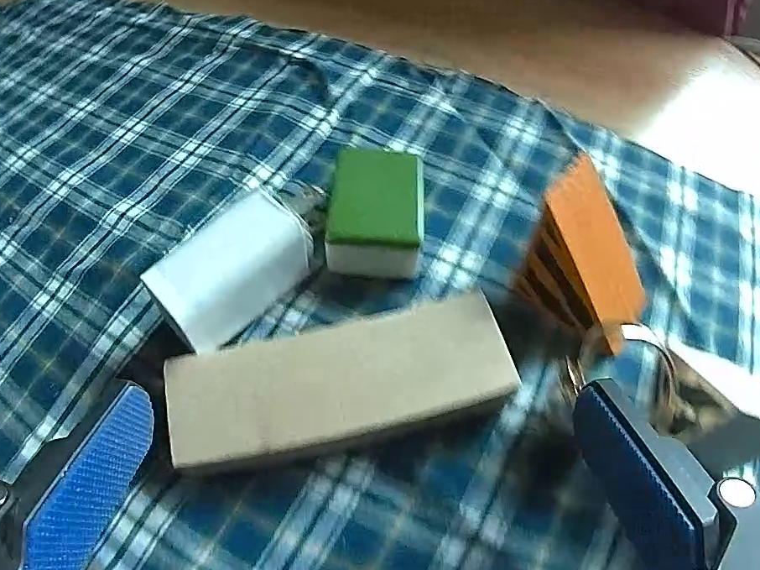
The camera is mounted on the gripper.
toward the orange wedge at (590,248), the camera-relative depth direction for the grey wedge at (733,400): farther
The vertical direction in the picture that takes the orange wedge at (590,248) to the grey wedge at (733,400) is down.
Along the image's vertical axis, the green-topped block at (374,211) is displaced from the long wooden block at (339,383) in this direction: up.
